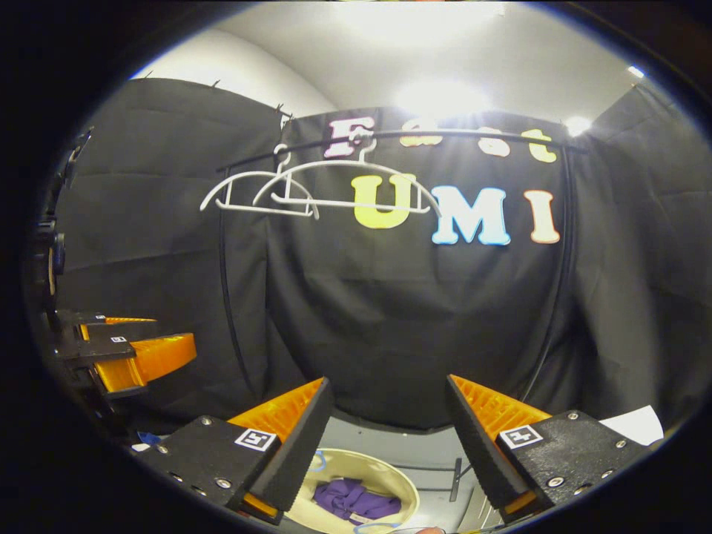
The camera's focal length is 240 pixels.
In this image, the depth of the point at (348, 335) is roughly 107 cm.
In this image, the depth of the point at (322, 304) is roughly 112 cm.
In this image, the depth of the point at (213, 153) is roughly 87 cm.
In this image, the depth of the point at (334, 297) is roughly 110 cm.
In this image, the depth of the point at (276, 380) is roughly 115 cm.
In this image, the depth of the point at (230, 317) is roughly 65 cm.
